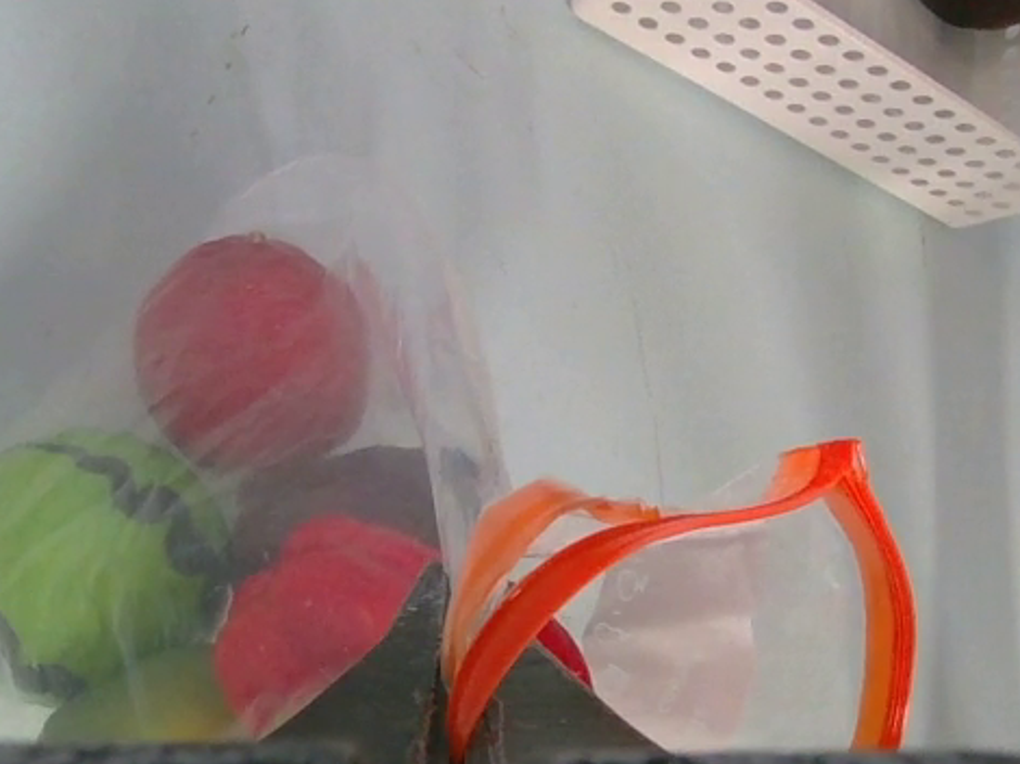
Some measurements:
The breadth of the red ball at <248, 348> is about 8.0 centimetres.
In the real scene, the bag at <415, 255> and the red ball at <248, 348> are separated by 9.4 centimetres, point to point.
